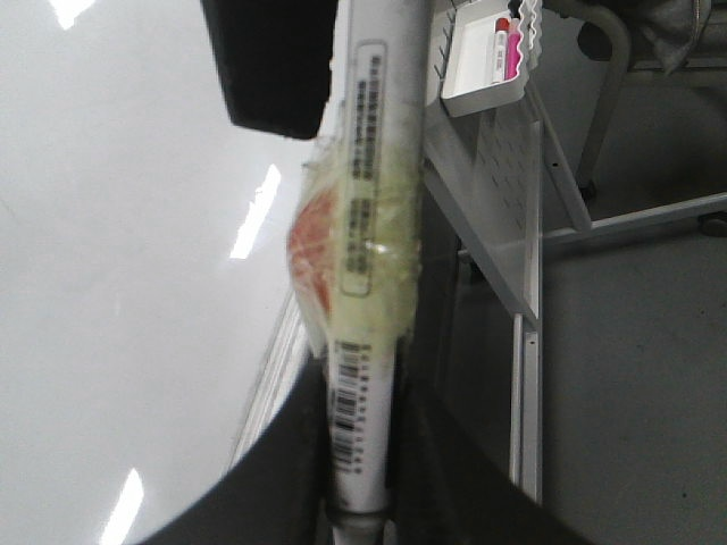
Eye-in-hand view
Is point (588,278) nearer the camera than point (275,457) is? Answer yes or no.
No
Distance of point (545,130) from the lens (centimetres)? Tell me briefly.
The camera sees point (545,130) at a depth of 102.0cm.
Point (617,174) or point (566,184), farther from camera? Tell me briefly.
Checking point (617,174) against point (566,184), the farther from the camera turns out to be point (617,174).
